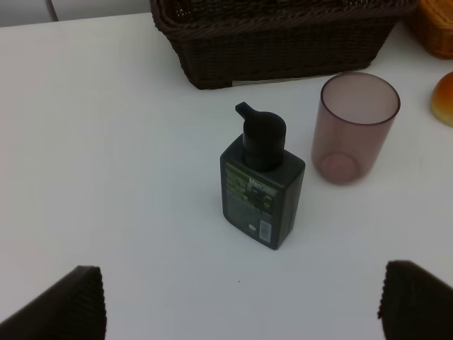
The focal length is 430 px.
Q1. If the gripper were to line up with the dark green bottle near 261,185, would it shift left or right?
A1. Right, that's it.

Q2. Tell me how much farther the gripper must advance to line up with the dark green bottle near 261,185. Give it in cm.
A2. 19.6 centimetres in the pointing direction.

